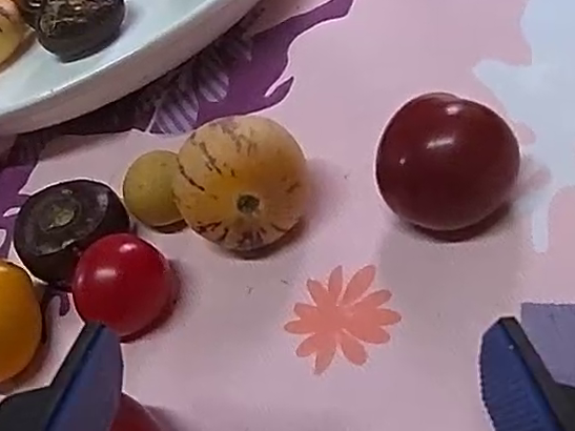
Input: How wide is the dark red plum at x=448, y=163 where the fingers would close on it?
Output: Approx. 4.0 cm
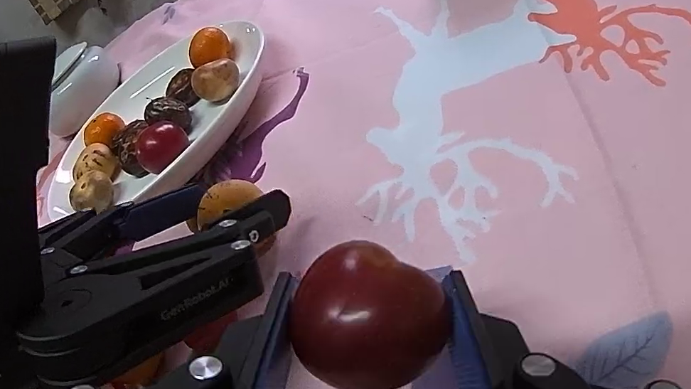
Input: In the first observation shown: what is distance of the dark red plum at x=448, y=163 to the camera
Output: Approx. 16.8 cm
